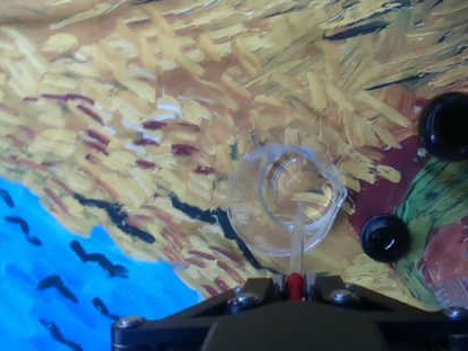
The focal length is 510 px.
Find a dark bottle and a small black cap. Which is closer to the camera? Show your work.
Dark bottle: pixel (455, 119), depth: about 37.0 cm
Small black cap: pixel (385, 239), depth: about 45.5 cm
Comparison: 37.0 < 45.5
Closer: dark bottle
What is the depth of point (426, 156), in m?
0.467
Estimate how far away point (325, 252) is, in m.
0.481
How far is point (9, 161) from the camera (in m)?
0.527
